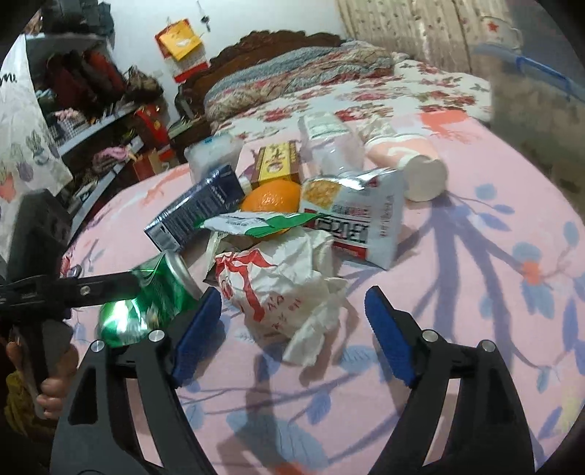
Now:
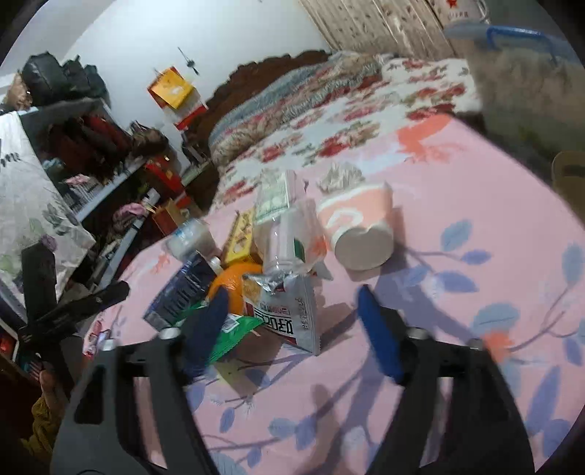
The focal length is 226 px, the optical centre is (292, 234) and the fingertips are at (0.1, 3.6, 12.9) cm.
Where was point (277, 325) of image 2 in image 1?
[348, 233]
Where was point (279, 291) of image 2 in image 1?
[371, 186]
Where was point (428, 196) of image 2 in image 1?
[458, 162]
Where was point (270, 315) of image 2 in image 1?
[343, 219]
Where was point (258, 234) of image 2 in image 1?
[313, 150]
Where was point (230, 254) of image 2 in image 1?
[263, 174]
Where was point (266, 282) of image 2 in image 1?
[351, 178]
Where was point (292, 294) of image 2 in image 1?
[384, 191]
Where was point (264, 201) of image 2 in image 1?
[316, 126]
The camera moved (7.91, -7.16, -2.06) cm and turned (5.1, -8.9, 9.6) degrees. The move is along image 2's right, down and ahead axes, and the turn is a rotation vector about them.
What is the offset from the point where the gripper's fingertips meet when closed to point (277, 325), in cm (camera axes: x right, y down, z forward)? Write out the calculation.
In image 1: (348, 233)
Lens distortion: small
Without the rotation = (348, 233) rotated by (-5.1, 8.9, -9.6) degrees = (388, 241)
Parallax in x = 388 - 277 = 111 px
Pixels from centre = 388 - 292 = 96 px
Depth = (focal length · move right - pixels from centre · move ahead) / parallax = (226 · 7.91 - 96 · (-2.06)) / 111 = (1787.66 - (-197.76)) / 111 = 1985.42 / 111 = 17.9 cm
Right of the camera ≈ -1.2 cm
Down from the camera ≈ 7.7 cm
From the fingertips = (right, down, depth) - fingertips = (-1.2, 7.7, 17.9) - (0.1, 3.6, 12.9) = (-1.3, 4.1, 5.0) cm
If I closed now, would that point be between the fingertips? no
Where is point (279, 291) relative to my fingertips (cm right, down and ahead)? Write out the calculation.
In image 1: (371, 186)
Lens distortion: small
Without the rotation = (371, 186) rotated by (-5.1, 8.9, -9.6) degrees = (403, 188)
Parallax in x = 403 - 279 = 124 px
Pixels from centre = 403 - 292 = 111 px
Depth = (focal length · move right - pixels from centre · move ahead) / parallax = (226 · 7.91 - 111 · (-2.06)) / 124 = (1787.66 - (-228.66)) / 124 = 2016.32 / 124 = 16.3 cm
Right of the camera = (x - centre x) · depth / focal length = (279 - 292) · 16.3 / 226 = -0.9 cm
Down from the camera = (y - centre y) · depth / focal length = (291 - 234) · 16.3 / 226 = 4.1 cm
From the fingertips = (right, down, depth) - fingertips = (-0.9, 4.1, 16.3) - (0.1, 3.6, 12.9) = (-1.0, 0.5, 3.4) cm
If I closed now, would that point be between the fingertips? no
